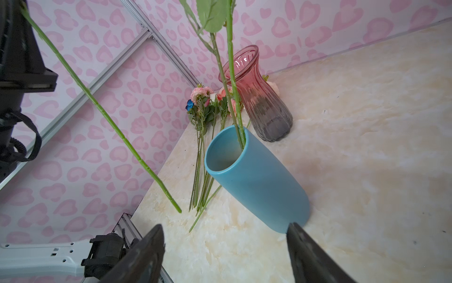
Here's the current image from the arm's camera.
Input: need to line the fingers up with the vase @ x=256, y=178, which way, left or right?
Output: right
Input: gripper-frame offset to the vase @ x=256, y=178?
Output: right: 4.1 cm, then down: 3.6 cm, then forward: 9.1 cm
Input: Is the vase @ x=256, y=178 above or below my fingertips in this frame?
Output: above
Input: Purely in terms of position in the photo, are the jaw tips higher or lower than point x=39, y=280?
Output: higher
